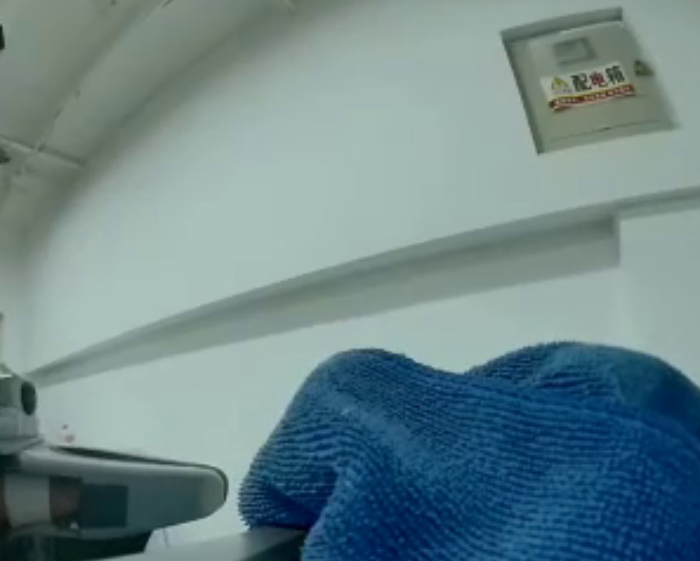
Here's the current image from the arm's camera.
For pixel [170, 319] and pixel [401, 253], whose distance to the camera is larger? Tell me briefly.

pixel [170, 319]

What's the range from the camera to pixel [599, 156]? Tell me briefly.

I'd estimate 0.90 m.

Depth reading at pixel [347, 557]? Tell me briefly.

0.06 m, roughly.

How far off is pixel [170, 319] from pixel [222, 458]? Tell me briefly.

0.75 m or so.

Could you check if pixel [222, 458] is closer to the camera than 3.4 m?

Yep

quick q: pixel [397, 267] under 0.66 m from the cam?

Nope

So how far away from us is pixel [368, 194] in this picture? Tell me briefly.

Looks like 1.28 m.

